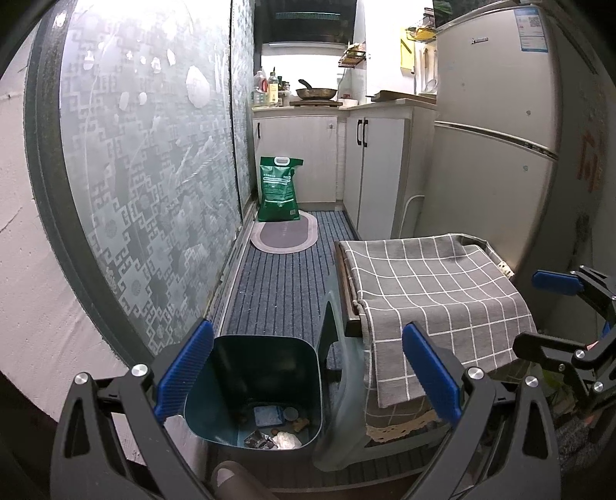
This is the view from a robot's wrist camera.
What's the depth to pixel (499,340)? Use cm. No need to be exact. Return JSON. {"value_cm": 21}
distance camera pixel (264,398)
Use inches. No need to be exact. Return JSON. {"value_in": 21}
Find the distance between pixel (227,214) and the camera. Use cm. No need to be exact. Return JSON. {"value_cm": 93}
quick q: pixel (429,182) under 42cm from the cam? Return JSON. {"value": false}
